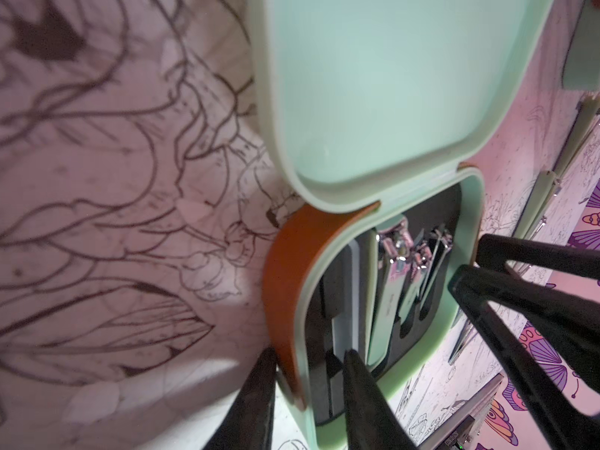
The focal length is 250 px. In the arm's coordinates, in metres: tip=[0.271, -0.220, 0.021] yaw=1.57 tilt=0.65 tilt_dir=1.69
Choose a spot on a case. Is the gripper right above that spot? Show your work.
Case: at (387, 81)
Where the gripper would land: (310, 363)
Gap right in the image ≈ 0.010 m
Gap up in the image ≈ 0.088 m
Image right, in the arm's axes = (cos(yaw), sin(yaw)) = (cos(1.57), sin(1.57)) = (0.001, 1.000)
Image up, in the arm's axes = (-sin(yaw), cos(yaw)) = (-1.000, 0.001)
Move = gap right × image right + gap up × image up = 0.010 × (0.001, 1.000) + 0.088 × (-1.000, 0.001) = (-0.088, 0.010) m
Target = tip + move = (0.271, -0.220) + (-0.088, 0.010) = (0.183, -0.210) m
Length of the move = √((-0.088)² + 0.010²) = 0.089 m
Lined up (within 0.02 m)? 0.089 ≥ 0.02, so no
